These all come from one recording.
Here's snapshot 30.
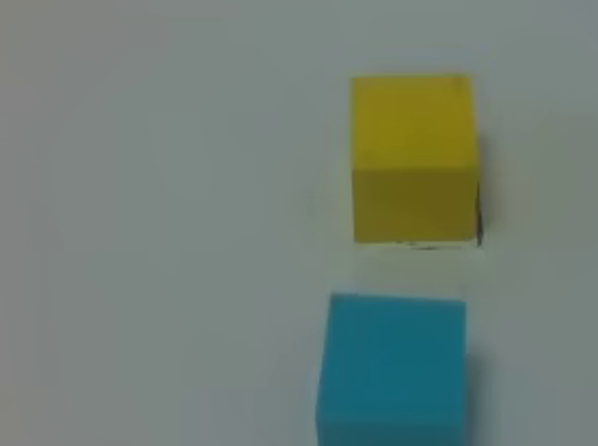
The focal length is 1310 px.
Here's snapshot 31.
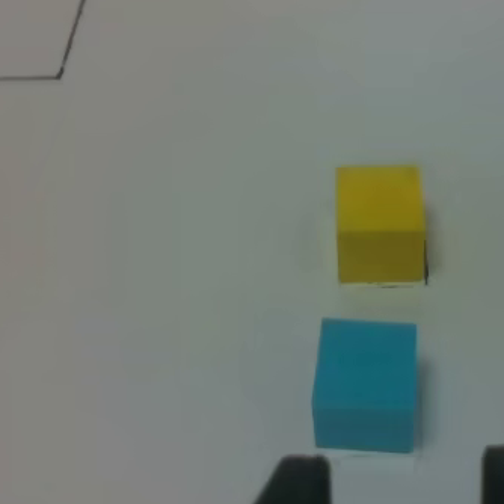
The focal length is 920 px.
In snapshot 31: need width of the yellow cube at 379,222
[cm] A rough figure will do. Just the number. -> 4
